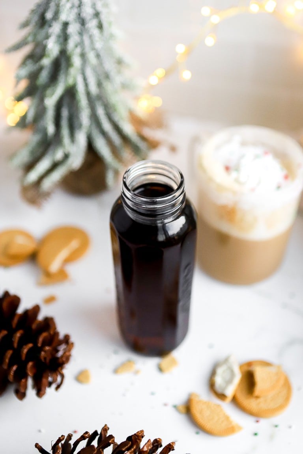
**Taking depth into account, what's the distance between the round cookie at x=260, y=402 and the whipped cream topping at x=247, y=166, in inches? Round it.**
7 inches

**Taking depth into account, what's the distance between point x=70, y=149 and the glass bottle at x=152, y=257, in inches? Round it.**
7 inches

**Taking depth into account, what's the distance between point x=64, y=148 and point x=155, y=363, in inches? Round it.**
8 inches

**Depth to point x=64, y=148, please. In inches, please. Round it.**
26 inches

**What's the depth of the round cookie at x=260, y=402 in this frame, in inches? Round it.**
22 inches

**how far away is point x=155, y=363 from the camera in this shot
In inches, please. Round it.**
23 inches

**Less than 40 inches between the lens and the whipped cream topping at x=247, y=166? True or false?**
True

